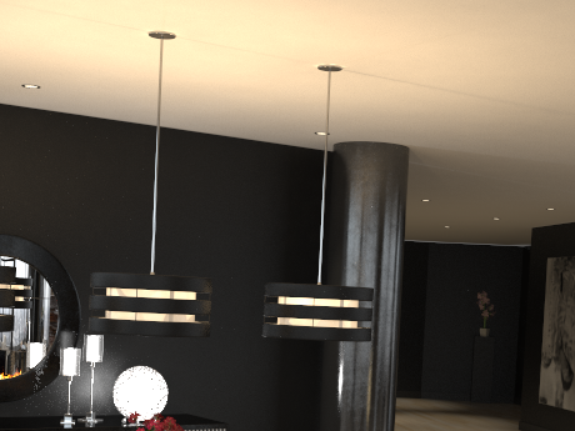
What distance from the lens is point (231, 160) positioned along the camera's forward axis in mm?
7961

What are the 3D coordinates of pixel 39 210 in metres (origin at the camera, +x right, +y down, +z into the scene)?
(-1.59, -0.02, 7.18)

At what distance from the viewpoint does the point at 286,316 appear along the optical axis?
5.18 m

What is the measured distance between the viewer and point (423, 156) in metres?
8.48

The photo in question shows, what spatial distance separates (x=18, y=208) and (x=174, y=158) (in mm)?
1166

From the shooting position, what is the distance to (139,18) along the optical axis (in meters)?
4.75

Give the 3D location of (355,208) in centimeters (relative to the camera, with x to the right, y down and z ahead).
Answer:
(48, -5, 783)

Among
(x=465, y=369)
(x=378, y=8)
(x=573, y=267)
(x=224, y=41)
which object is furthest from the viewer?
(x=465, y=369)

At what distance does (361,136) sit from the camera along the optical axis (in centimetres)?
765

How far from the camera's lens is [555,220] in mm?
13513

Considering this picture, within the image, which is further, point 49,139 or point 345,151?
point 345,151

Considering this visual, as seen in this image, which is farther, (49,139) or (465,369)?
(465,369)

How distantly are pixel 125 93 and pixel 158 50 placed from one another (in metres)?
1.20

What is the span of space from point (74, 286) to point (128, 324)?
8.82 ft

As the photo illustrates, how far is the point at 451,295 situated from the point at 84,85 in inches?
533

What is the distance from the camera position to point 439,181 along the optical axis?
10.1 m

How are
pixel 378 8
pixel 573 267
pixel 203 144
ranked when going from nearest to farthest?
pixel 378 8
pixel 203 144
pixel 573 267

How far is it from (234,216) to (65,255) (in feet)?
4.26

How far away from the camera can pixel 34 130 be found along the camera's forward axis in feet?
23.6

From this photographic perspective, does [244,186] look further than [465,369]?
No

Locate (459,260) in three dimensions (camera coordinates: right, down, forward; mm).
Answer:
(2985, 780, 19144)

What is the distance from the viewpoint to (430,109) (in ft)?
21.2

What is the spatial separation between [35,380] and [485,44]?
3.78m
